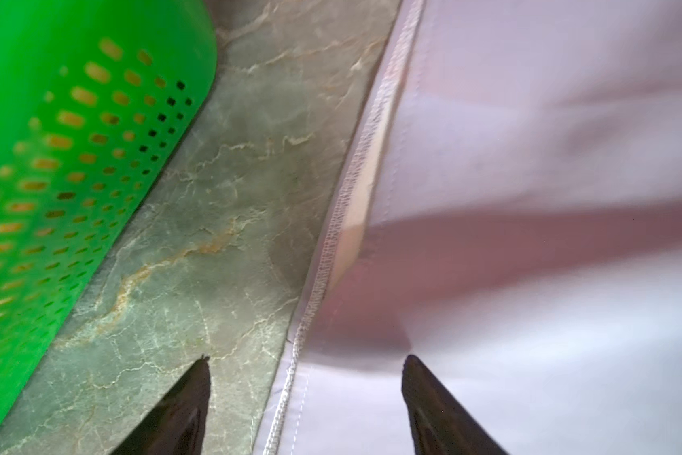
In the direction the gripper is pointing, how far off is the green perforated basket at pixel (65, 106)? around 1.6 centimeters
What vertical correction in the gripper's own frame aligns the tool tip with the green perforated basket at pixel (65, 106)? up 8.0 centimeters
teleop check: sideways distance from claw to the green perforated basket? left 6.5 centimeters
